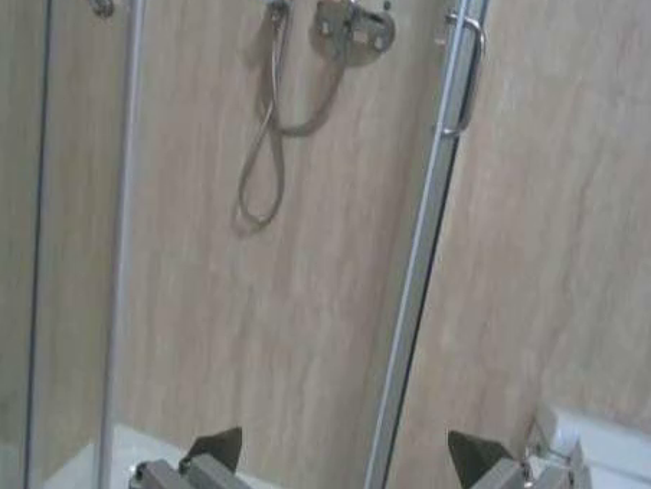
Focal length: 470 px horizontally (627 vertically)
viewer distance to the point at (490, 224): 1.3 m
viewer distance to the point at (75, 80): 0.5 m
viewer distance to the point at (572, 371): 1.3 m
viewer distance to the point at (503, 235): 1.3 m
viewer distance to the point at (491, 230): 1.3 m
